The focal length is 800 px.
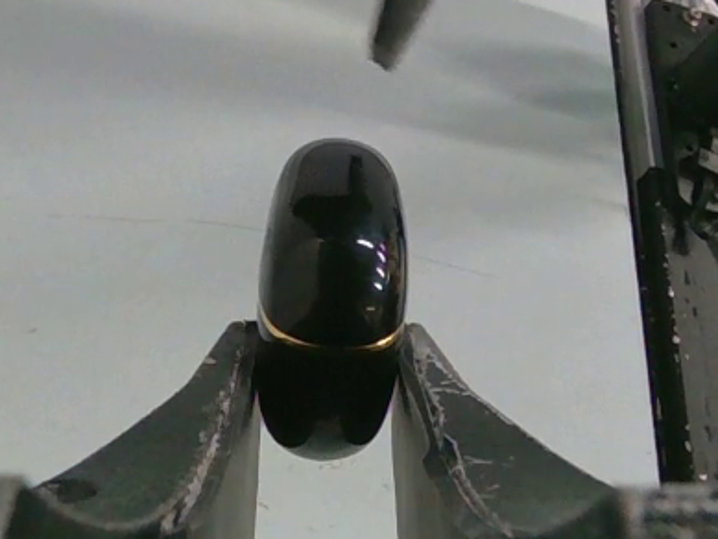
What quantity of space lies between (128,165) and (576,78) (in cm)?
33.0

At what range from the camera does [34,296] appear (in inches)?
15.61

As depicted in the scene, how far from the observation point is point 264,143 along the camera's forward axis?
478mm

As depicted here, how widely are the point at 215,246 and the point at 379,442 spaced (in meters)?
0.138

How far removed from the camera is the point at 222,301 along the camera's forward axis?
1.391ft

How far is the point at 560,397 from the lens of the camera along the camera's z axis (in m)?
0.455

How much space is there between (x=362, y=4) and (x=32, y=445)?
0.362 meters

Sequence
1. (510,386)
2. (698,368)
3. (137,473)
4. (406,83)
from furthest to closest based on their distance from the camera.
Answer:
(406,83) > (698,368) > (510,386) > (137,473)

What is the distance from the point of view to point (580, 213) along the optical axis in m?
0.522

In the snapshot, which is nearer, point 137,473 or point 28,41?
point 137,473

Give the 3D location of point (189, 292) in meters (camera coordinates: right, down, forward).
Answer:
(-0.090, 0.012, 0.420)

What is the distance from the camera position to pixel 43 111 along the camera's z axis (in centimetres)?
44.5

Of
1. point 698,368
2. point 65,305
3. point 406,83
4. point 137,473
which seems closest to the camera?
point 137,473

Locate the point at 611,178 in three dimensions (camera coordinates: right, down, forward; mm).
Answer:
(172, -63, 544)

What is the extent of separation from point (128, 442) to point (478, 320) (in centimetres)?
38.5

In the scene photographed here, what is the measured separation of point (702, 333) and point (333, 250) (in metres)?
0.441

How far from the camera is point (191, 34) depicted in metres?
0.499

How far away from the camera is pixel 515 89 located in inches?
21.95

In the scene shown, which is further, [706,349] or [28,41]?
[706,349]

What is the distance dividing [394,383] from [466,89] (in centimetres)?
44.9

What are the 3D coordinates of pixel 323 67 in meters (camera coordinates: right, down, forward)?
(-0.023, -0.133, 0.517)

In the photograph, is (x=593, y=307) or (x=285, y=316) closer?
(x=285, y=316)

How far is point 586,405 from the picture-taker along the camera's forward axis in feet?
1.501
